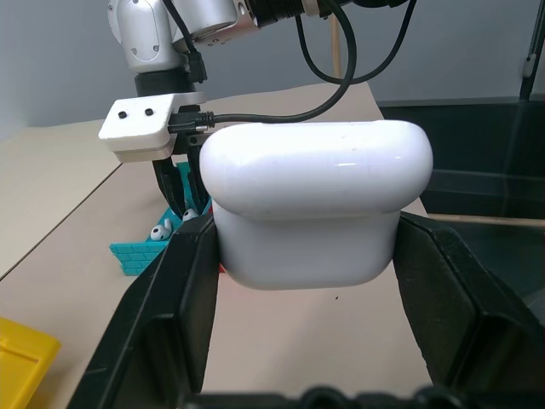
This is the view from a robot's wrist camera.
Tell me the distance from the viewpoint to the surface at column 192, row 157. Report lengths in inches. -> 10.7 in.
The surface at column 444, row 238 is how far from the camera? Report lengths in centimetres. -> 7.3 cm.
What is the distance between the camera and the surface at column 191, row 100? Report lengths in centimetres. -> 26.3 cm.
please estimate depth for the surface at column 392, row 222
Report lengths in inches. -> 3.3 in.
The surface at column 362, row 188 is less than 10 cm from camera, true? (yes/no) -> Yes.
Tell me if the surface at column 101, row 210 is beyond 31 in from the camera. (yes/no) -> No.
